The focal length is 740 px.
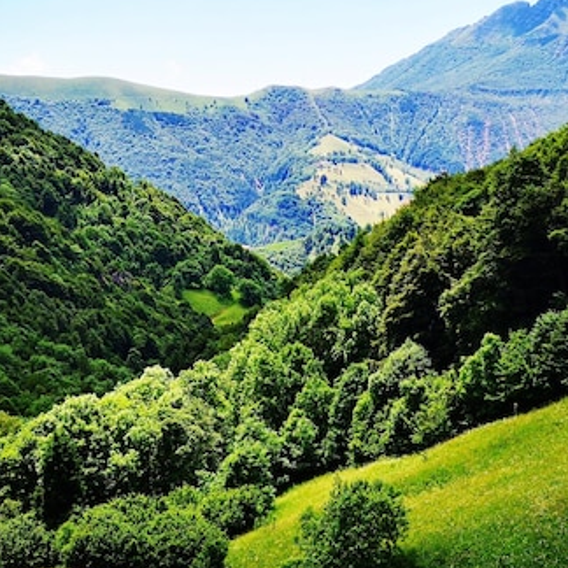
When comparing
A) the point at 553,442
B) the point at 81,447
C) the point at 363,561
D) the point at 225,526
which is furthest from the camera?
the point at 81,447

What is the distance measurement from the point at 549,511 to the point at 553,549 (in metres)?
2.97

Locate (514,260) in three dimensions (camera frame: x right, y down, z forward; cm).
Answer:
(2070, -210, 6498)

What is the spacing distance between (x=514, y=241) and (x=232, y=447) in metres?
35.3

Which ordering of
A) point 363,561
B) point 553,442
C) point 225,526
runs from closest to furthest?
point 363,561, point 553,442, point 225,526

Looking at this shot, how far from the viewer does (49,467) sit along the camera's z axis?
234 ft

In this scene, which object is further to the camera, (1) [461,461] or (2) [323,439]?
(2) [323,439]

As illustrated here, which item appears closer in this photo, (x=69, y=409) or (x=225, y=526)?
(x=225, y=526)

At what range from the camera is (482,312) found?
220 feet

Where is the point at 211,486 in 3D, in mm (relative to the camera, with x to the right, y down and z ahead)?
(-6138, 17582, 68512)

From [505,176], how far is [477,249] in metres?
7.66

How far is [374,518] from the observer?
126 ft

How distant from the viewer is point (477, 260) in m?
69.4

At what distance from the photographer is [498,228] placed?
67.3m

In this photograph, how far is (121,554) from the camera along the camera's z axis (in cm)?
5217

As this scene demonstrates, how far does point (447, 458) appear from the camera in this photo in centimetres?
5299

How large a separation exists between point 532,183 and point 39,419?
54544 millimetres

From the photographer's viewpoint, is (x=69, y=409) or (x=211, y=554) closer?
(x=211, y=554)

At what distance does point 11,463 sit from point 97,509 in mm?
20678

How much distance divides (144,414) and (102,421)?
3.82m

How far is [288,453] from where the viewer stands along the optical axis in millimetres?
76103

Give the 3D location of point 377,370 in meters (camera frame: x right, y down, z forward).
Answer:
(9.67, 8.70, 76.11)

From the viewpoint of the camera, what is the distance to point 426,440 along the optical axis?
2415 inches
